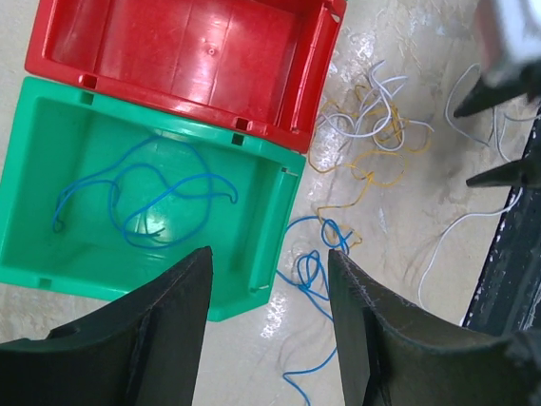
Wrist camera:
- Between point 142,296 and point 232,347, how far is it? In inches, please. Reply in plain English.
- Straight line: 10 in.
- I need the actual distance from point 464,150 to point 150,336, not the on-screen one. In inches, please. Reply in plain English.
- That's roughly 13 in.
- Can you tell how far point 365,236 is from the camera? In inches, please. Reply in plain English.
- The camera is 13 in from point 365,236.
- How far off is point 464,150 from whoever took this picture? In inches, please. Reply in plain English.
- Somewhere near 13 in.
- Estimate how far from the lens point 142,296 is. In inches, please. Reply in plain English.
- 4 in, roughly.
